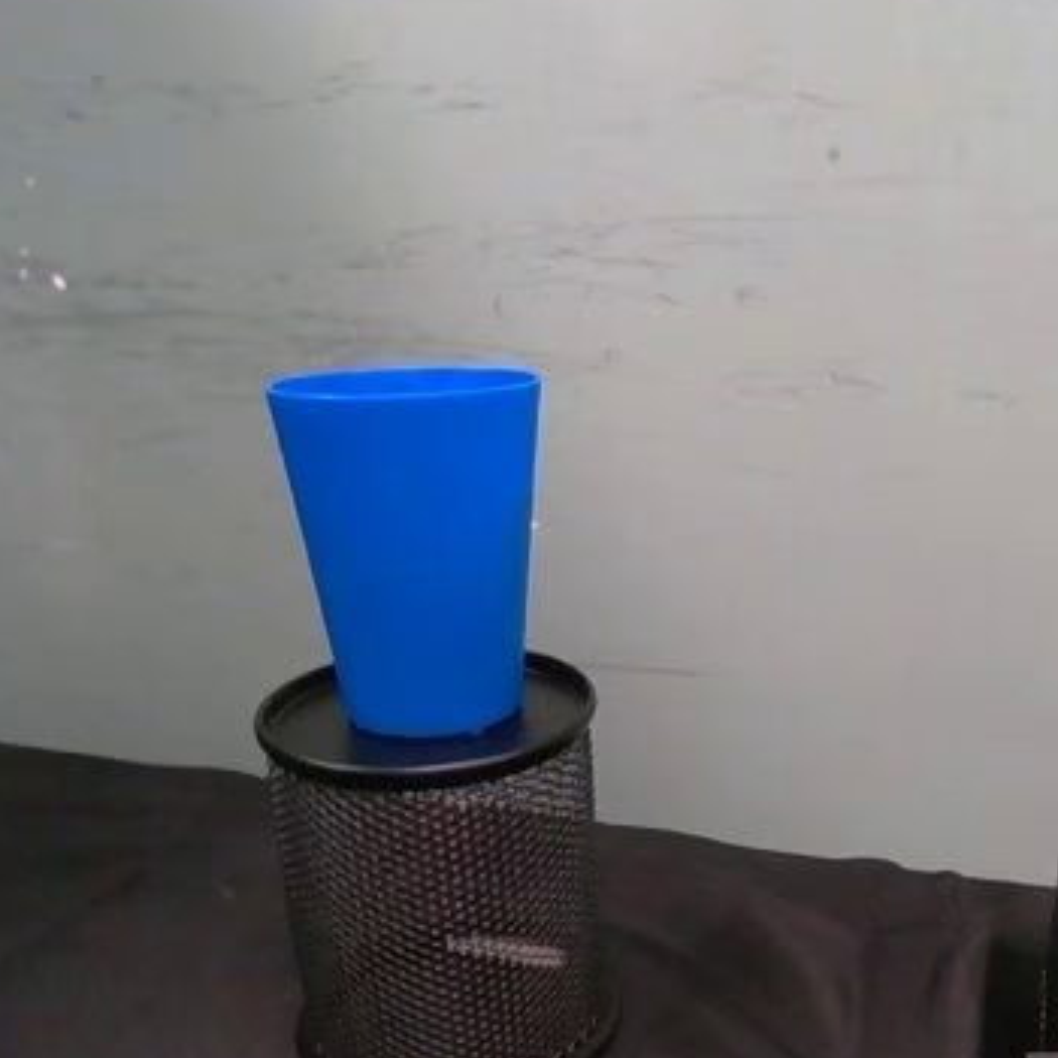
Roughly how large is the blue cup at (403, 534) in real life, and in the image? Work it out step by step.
Real size ≈ 9.3 cm
Edges: (403, 370), (403, 736)
Size in the image = 736 − 370 = 366 px
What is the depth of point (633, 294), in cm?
66.9
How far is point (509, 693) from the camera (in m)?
0.292
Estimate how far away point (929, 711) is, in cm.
71.1
